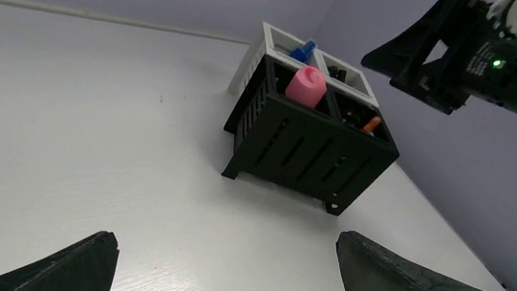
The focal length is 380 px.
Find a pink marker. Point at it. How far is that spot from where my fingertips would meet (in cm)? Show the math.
Where the fingertips would meet: pixel (225, 238), depth ≈ 14.9 cm
Pink marker: pixel (307, 87), depth ≈ 42.9 cm
Ahead = object depth - fingertip depth = 42.9 - 14.9 = 28.0 cm
Right of the fingertips ≈ 8.2 cm
Down from the fingertips ≈ -14.3 cm
Straight-line distance = sqrt(ahead^2 + right^2 + down^2) = sqrt(28.0^2 + 8.2^2 + (-14.3)^2) = 32.5 cm
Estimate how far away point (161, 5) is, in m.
0.677
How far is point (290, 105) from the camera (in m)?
0.414
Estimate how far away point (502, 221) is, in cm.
68.2
